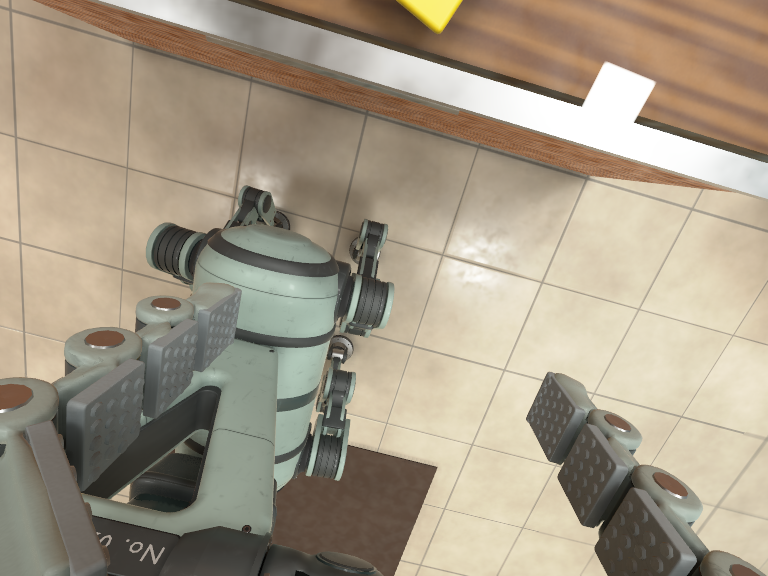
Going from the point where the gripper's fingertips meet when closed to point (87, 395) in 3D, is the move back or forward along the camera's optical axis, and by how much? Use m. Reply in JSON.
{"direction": "back", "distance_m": 0.072}

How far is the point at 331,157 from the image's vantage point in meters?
1.10

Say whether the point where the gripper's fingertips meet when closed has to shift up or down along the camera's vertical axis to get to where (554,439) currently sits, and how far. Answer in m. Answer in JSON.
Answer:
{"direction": "down", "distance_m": 0.025}

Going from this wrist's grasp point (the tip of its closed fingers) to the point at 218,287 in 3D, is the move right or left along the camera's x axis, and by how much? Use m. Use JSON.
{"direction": "left", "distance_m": 0.059}

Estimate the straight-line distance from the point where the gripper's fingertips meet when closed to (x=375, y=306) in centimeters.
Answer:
55.9

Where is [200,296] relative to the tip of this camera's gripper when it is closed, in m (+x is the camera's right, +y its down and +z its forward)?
(-0.062, -0.023, -0.021)

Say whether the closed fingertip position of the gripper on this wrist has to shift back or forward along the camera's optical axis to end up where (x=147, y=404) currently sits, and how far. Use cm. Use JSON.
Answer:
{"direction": "back", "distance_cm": 4.6}

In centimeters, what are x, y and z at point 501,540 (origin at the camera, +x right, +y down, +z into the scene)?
(46.8, 100.5, 155.1)

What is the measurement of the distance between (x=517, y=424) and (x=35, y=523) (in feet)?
4.87

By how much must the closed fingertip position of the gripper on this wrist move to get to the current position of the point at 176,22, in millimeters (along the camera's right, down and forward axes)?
(-156, -222, 141)

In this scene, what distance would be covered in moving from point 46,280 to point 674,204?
1.94 meters

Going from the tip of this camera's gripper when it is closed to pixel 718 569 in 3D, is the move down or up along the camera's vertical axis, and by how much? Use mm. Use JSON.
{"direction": "down", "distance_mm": 30}

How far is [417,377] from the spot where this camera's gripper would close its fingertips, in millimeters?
1214

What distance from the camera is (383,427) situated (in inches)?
54.97

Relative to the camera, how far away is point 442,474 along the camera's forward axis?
57.28 inches

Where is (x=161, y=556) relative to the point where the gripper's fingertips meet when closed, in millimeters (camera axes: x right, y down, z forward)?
(-180, 189, 164)

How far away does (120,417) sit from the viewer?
0.282ft

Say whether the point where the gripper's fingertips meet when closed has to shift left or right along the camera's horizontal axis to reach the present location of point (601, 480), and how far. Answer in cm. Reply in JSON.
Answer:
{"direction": "right", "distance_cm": 5.6}

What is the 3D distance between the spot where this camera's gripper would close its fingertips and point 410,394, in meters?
1.25

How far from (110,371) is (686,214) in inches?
55.32
